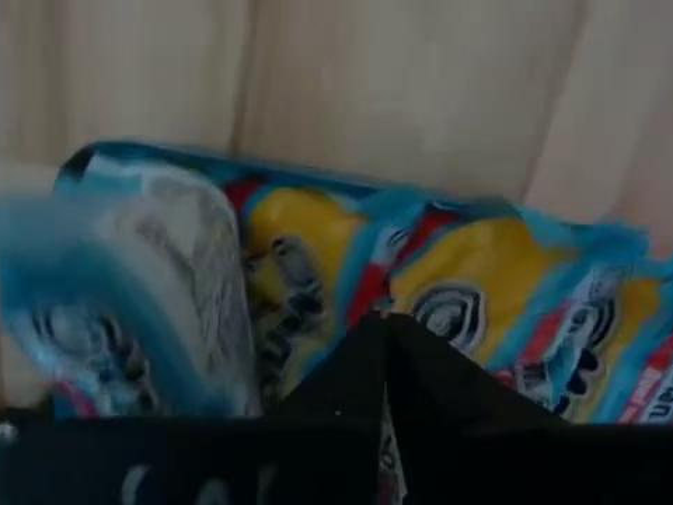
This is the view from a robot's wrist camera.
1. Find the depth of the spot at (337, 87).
18.9 centimetres
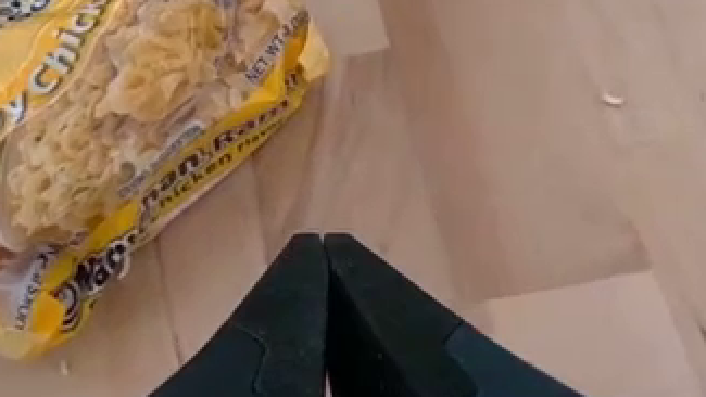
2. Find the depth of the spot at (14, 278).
15.6 centimetres
